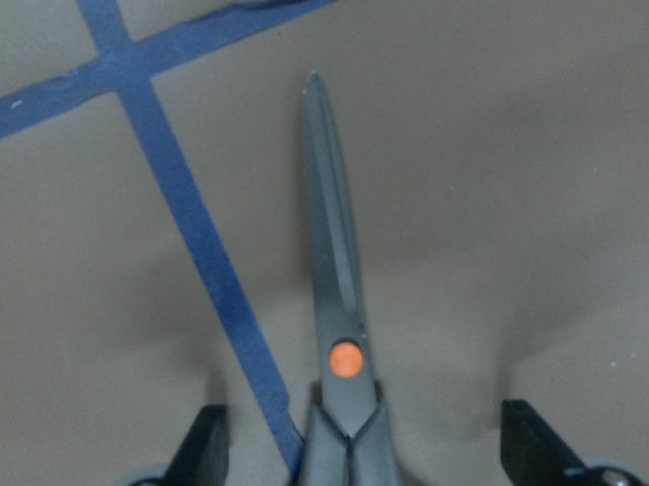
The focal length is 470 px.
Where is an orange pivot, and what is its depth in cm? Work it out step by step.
Position in the image: (346, 354)
Edges: (345, 341), (345, 378)
Size in pixels = 378 - 341 = 37 px
Physical size ~ 1.1 cm
Distance = focal length * physical size / size in pixels = 470 * 1.1 / 37 = 14.0 cm
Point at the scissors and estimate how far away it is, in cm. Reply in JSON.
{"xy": [348, 450], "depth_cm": 14.1}
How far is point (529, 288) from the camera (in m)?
0.14
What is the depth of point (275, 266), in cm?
14.1
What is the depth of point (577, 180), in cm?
14.1
